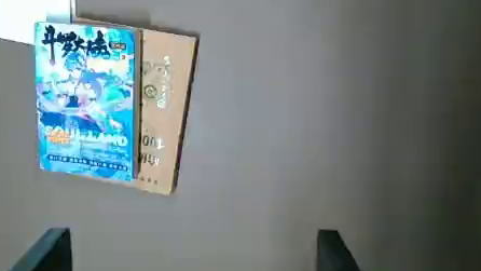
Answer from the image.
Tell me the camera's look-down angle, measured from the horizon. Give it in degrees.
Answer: 71
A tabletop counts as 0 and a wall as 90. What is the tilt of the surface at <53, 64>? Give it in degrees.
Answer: 4
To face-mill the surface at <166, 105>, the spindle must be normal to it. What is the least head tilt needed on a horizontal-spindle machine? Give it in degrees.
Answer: 84
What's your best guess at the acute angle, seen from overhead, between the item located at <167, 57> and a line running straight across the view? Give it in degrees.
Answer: 84
